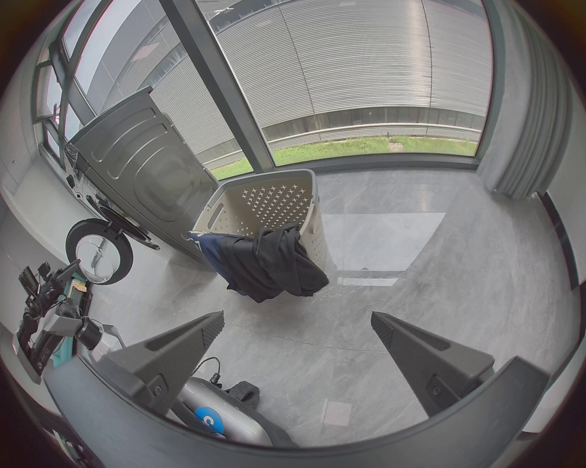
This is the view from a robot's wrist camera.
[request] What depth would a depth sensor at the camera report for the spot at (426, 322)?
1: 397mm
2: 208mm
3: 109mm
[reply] 1
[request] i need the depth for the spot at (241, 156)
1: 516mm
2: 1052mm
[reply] 2
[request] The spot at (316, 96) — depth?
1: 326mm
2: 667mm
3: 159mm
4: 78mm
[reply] 2
